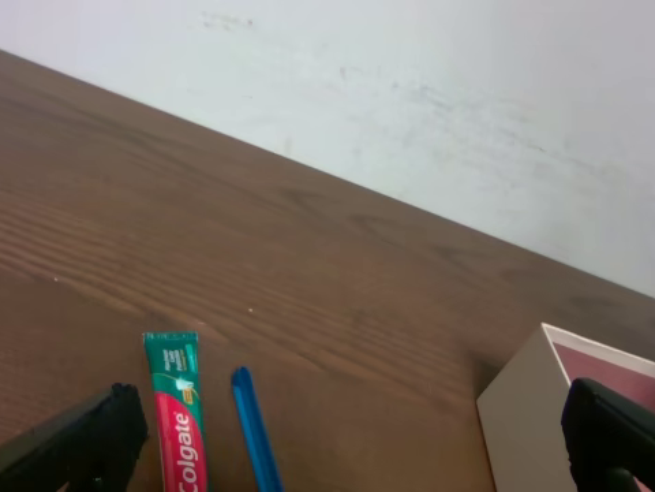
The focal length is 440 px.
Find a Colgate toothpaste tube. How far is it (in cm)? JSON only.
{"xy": [171, 347], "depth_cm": 28.3}
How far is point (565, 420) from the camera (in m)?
0.096
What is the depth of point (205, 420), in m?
0.263
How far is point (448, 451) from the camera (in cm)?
31.1
